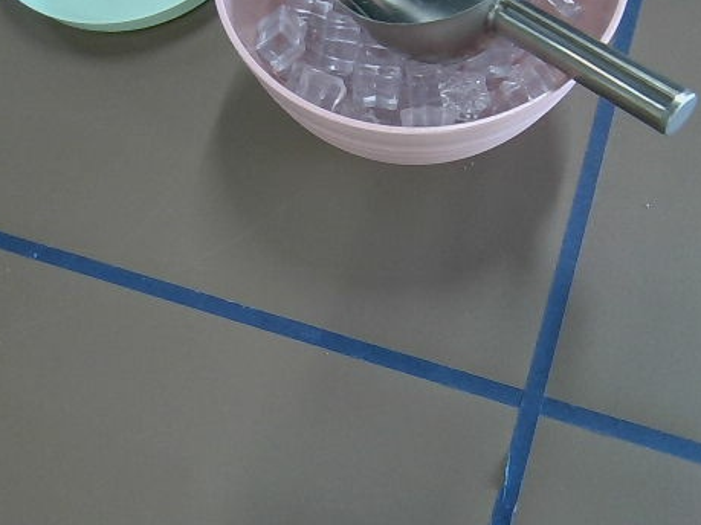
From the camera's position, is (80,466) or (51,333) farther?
(51,333)

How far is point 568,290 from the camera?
379 mm

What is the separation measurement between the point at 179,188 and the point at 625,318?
260mm

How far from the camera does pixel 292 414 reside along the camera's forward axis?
368 millimetres

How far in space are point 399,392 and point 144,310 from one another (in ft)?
0.486

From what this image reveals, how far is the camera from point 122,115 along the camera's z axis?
43.5 centimetres

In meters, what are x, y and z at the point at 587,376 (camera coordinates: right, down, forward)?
(0.123, 0.059, 0.364)

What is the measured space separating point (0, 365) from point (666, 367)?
1.169 feet

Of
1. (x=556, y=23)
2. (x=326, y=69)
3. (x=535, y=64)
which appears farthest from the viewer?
(x=326, y=69)

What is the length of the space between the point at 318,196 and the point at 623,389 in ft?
0.642

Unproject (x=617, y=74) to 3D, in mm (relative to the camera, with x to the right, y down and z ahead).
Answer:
(109, -77, 289)

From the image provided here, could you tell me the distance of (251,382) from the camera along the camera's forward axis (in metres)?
0.375

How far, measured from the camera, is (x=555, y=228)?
1.286 ft

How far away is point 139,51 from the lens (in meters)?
0.450

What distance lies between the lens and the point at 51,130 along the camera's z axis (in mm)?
435

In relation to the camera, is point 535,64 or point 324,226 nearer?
point 535,64

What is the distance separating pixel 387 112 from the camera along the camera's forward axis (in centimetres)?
36.7

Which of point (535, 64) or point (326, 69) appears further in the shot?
point (326, 69)

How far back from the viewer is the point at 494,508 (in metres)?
0.346

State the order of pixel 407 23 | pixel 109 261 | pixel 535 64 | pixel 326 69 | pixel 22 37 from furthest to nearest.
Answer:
1. pixel 22 37
2. pixel 109 261
3. pixel 326 69
4. pixel 535 64
5. pixel 407 23

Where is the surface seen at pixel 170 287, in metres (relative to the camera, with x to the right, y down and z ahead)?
(-0.101, 0.014, 0.396)

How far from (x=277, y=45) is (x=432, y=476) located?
0.239 m

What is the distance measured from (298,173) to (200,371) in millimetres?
127
